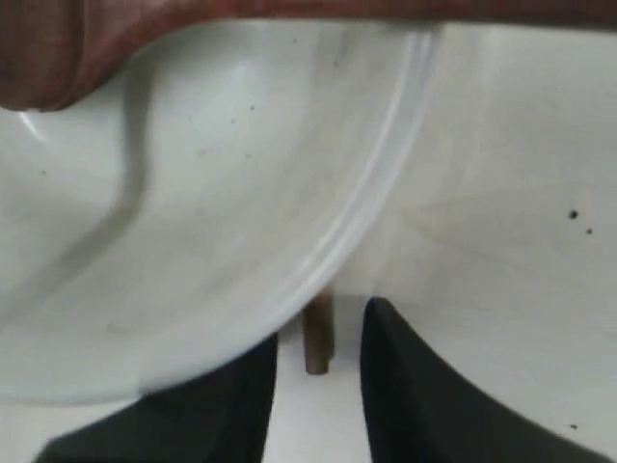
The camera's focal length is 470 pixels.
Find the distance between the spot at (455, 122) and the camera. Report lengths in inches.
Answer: 4.3 in
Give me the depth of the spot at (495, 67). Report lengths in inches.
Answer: 4.1 in
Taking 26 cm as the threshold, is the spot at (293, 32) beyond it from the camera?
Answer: no
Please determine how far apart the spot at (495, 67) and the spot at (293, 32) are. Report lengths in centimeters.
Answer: 4.5 cm
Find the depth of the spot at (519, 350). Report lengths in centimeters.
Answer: 11.8 cm
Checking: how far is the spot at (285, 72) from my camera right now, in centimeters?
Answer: 10.8 cm
